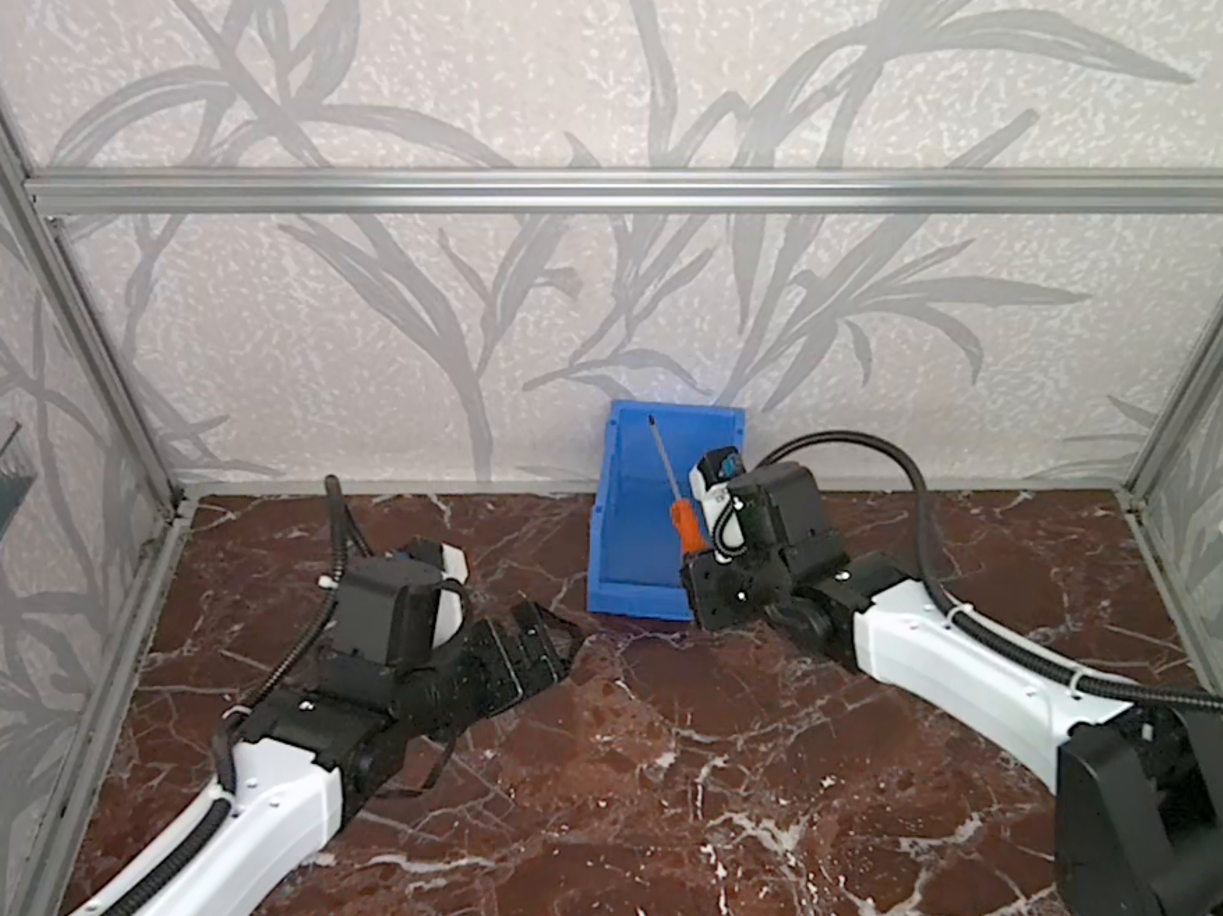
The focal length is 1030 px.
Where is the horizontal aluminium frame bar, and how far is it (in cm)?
(48, 191), 95.5 cm
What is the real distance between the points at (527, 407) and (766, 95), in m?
0.43
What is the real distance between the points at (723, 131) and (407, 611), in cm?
57.2
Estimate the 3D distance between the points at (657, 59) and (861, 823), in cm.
71.3
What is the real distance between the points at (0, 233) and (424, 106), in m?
0.41
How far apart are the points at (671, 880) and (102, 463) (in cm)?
77.6
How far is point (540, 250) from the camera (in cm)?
103.4
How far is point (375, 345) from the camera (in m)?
1.12
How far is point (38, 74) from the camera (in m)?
0.89
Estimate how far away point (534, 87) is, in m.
0.91
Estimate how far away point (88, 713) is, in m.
1.09
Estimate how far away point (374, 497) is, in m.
1.25
